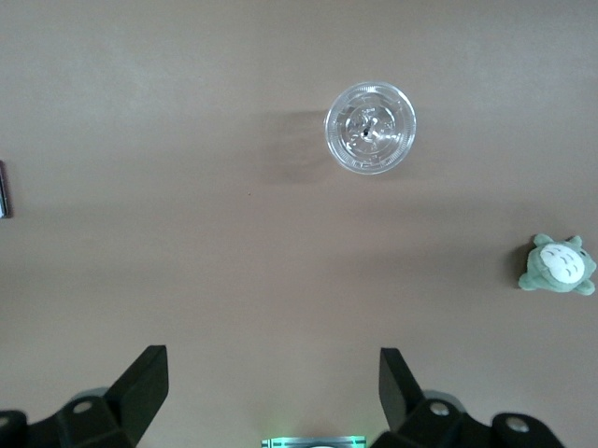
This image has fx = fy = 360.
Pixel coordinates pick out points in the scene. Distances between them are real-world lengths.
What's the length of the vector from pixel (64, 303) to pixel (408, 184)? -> 58.6 cm
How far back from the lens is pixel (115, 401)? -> 11.3 cm
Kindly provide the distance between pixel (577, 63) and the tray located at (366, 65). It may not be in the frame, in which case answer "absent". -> absent
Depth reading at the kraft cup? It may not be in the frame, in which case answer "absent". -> absent
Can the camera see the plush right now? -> yes
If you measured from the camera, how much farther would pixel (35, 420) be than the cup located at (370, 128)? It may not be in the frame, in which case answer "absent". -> 25.5 cm
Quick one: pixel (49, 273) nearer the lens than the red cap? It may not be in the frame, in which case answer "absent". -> absent
